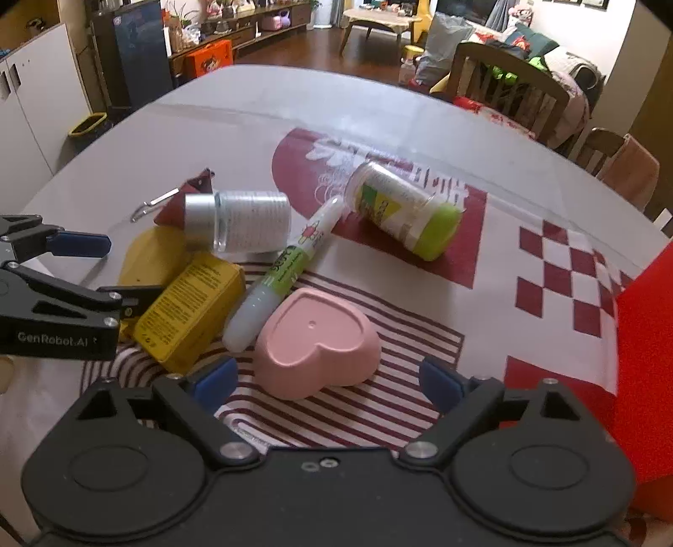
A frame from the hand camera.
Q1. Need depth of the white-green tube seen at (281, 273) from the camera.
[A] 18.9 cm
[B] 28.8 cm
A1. [A]

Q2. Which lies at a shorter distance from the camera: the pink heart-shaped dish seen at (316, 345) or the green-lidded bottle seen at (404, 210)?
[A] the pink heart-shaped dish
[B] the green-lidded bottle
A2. [A]

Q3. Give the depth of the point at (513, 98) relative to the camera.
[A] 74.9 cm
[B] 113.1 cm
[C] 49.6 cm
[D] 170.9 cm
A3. [B]

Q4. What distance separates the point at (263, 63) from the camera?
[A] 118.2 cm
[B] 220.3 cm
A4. [B]

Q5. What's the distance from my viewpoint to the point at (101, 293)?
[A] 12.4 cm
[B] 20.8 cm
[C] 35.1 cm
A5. [A]

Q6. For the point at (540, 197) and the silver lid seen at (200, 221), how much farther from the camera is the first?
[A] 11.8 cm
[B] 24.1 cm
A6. [A]

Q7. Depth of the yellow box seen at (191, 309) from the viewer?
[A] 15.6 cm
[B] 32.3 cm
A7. [A]

